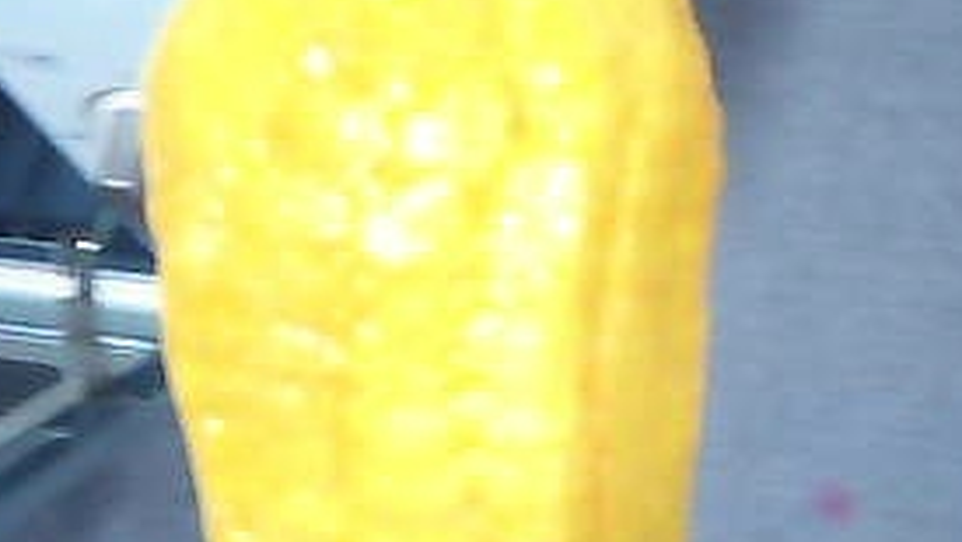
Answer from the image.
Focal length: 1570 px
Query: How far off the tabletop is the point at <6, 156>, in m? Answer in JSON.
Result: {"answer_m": 0.018}
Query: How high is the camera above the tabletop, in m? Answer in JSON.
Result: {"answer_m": 0.406}
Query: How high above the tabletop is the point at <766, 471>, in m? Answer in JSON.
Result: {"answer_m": 0.000}
